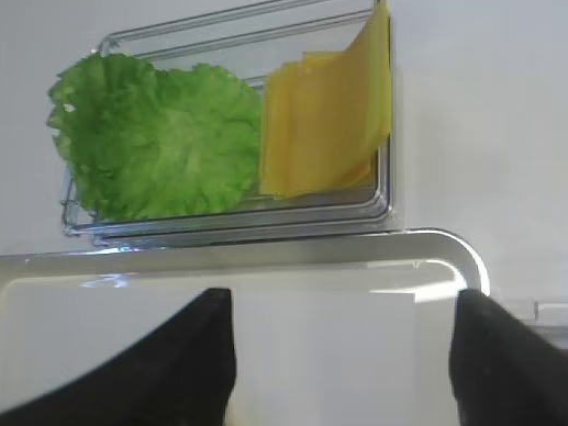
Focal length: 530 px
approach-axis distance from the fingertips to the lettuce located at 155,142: 10 in.
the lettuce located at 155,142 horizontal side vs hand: Left.
